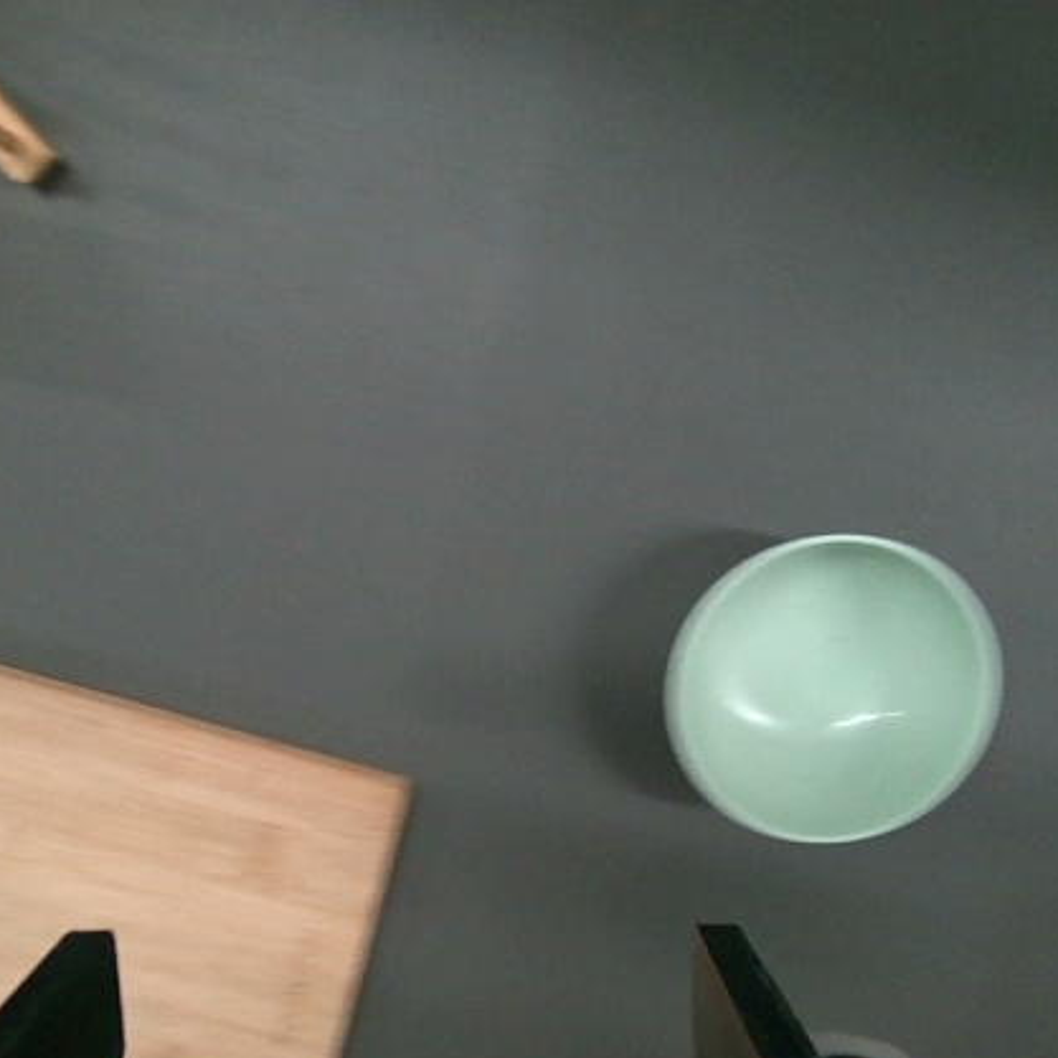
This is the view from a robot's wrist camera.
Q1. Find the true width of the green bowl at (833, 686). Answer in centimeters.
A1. 13.9cm

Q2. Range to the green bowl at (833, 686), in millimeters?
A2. 459mm

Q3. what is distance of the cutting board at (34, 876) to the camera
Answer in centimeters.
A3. 48.9cm

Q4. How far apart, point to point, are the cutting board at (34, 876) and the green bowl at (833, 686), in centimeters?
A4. 40.1cm

